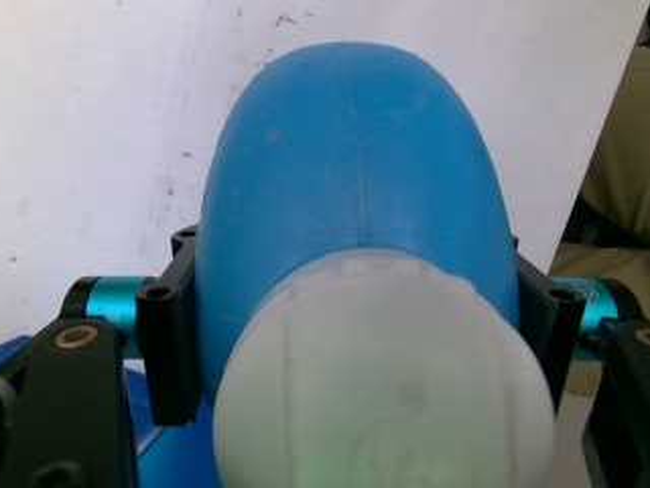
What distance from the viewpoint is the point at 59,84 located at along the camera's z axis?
1.091ft

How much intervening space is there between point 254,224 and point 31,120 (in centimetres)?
35.4

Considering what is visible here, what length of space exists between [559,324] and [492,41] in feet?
0.97

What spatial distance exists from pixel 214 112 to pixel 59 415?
30.7cm

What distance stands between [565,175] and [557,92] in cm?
6.0

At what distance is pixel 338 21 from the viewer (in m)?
0.32

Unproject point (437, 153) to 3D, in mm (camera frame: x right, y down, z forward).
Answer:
(21, -17, 83)

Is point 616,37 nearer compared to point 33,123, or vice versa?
point 616,37

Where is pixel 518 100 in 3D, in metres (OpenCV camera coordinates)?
(0.139, -0.103, 0.323)

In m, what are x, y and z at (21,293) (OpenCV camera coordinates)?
(-0.256, 0.042, 0.356)

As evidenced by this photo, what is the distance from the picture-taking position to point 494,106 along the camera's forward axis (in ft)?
1.06

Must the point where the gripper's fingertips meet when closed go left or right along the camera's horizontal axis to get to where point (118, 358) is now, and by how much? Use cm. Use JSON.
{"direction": "left", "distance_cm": 3.5}

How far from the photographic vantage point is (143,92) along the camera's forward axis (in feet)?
1.09

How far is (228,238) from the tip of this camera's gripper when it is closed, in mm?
41

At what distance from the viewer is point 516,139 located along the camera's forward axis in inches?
12.87

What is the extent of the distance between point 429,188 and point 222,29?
0.990 ft

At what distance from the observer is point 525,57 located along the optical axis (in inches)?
12.58

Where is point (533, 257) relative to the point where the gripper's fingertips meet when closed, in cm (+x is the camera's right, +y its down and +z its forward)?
(15.2, 0.2, 22.3)

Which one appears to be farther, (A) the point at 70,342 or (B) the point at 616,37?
(B) the point at 616,37

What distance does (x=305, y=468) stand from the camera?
0.172ft

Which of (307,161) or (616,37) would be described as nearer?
(307,161)

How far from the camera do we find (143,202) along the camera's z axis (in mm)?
342

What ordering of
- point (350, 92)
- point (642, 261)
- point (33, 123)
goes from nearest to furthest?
point (350, 92), point (33, 123), point (642, 261)

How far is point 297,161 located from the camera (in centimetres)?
7.9

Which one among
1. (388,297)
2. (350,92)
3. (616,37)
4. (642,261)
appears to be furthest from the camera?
(642,261)

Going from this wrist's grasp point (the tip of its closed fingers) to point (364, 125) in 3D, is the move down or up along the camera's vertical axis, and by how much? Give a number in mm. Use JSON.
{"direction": "up", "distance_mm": 30}

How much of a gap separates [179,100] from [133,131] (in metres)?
0.04
